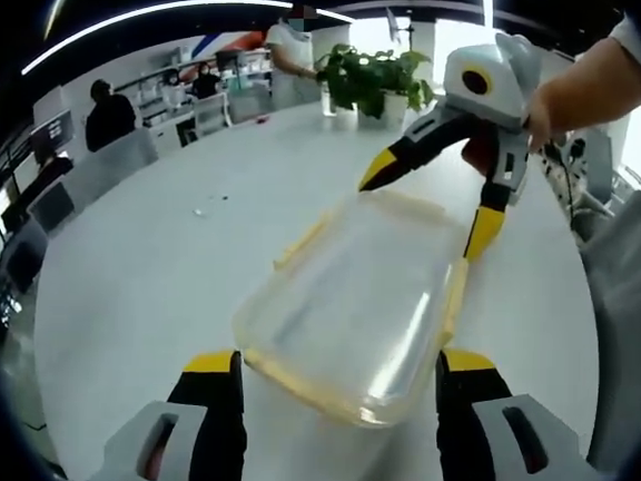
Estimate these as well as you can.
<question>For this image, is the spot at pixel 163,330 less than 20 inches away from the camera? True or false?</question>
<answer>true</answer>
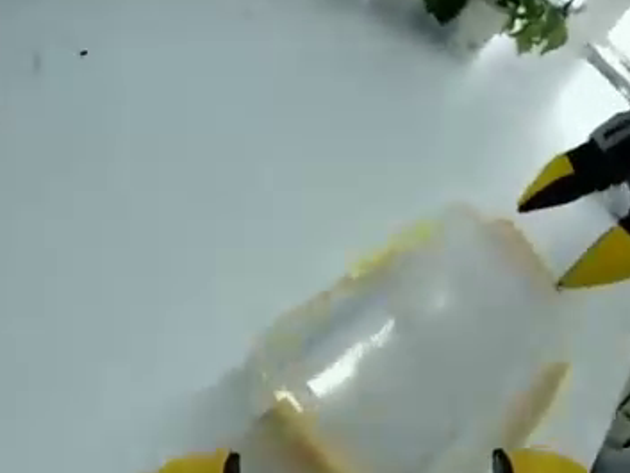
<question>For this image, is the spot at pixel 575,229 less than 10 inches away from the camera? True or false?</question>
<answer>false</answer>
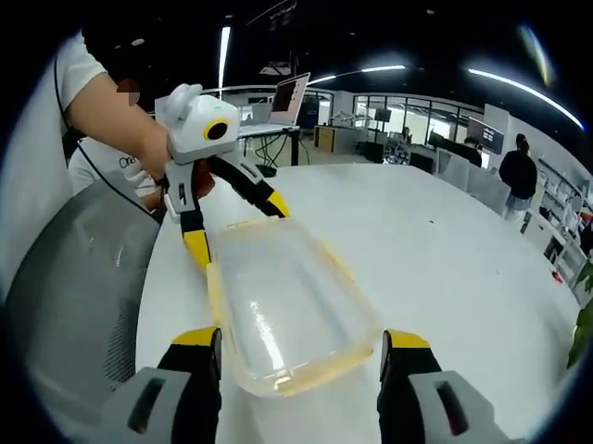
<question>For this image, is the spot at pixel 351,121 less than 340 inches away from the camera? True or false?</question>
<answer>true</answer>
